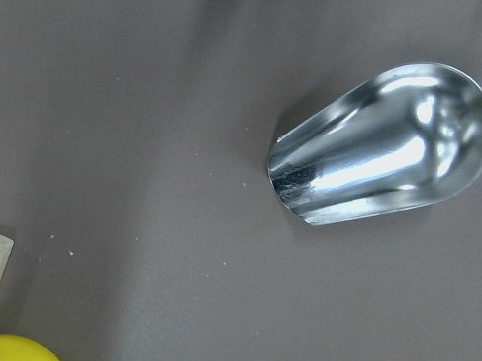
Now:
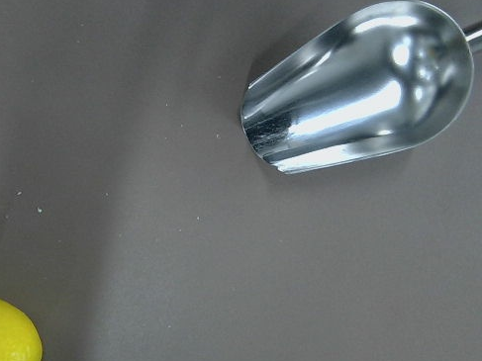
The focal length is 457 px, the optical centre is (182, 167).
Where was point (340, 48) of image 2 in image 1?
[367, 106]
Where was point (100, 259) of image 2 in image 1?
[128, 302]
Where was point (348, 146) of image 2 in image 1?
[372, 200]
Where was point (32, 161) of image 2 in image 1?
[65, 206]
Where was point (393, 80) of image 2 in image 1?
[416, 136]
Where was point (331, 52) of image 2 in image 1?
[357, 109]
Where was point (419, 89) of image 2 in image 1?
[441, 145]
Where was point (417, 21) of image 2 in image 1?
[439, 82]
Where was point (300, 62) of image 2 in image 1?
[327, 118]
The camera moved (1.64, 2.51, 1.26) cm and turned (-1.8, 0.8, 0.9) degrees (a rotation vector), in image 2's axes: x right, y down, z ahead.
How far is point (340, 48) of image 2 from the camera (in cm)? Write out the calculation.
Match in image 1: (367, 106)
Lens distortion: small
Corrected for the turn = (367, 106) rotated by (1.8, -0.8, -0.9) degrees = (359, 89)
Parallax in y = 89 - 48 = 41 px
Pixels from centre = 89 - 167 = -78 px
Depth = (focal length · move down - pixels from centre · move ahead) / parallax = (457 · 2.51 - (-78) · 1.26) / 41 = (1147.07 - (-98.28)) / 41 = 1245.35 / 41 = 30.4 cm
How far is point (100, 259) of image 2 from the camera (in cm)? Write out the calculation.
Match in image 1: (128, 302)
Lens distortion: small
Corrected for the turn = (128, 302) rotated by (1.8, -0.8, -0.9) degrees = (124, 288)
Parallax in y = 288 - 259 = 29 px
Pixels from centre = 288 - 167 = 121 px
Depth = (focal length · move down - pixels from centre · move ahead) / parallax = (457 · 2.51 - 121 · 1.26) / 29 = (1147.07 - 152.46) / 29 = 994.61 / 29 = 34.3 cm
